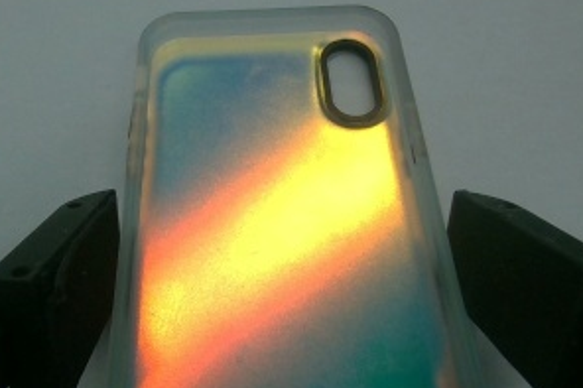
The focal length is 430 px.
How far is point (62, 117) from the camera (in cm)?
12.3
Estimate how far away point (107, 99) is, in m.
0.126
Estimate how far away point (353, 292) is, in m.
0.083
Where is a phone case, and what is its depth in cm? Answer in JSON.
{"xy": [292, 343], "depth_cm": 8.0}
